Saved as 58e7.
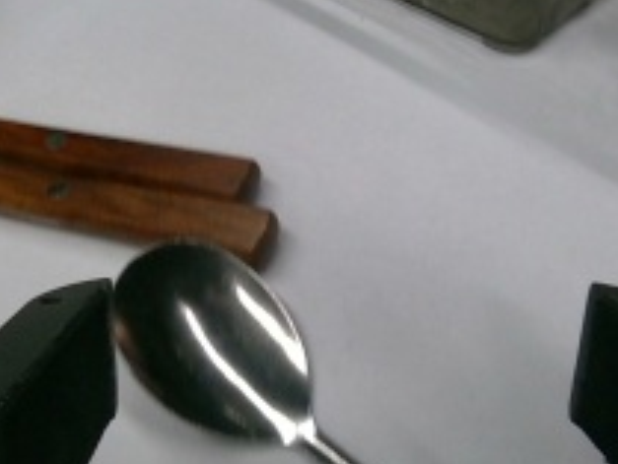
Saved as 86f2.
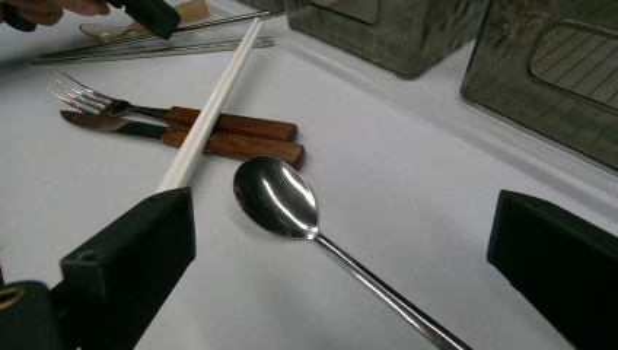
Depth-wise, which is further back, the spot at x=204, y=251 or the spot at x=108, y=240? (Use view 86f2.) the spot at x=204, y=251
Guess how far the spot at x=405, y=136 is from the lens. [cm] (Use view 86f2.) 19.5cm
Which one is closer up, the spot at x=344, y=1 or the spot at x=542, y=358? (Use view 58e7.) the spot at x=542, y=358
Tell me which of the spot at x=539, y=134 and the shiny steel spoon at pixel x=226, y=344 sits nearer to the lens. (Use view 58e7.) the shiny steel spoon at pixel x=226, y=344
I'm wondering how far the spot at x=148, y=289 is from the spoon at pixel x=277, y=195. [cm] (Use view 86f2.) 9.4cm
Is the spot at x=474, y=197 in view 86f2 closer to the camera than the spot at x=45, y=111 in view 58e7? yes
